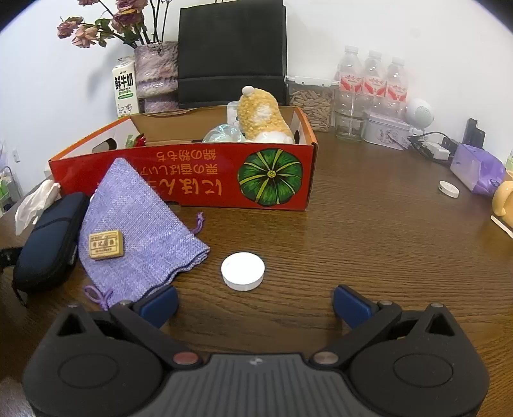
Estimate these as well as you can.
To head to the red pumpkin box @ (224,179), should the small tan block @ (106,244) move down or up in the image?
up

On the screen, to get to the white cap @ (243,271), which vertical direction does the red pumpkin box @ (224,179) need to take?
down

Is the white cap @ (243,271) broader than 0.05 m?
no

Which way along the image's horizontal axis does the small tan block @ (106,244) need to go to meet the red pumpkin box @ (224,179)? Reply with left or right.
right

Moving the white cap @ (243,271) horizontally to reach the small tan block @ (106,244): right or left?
left

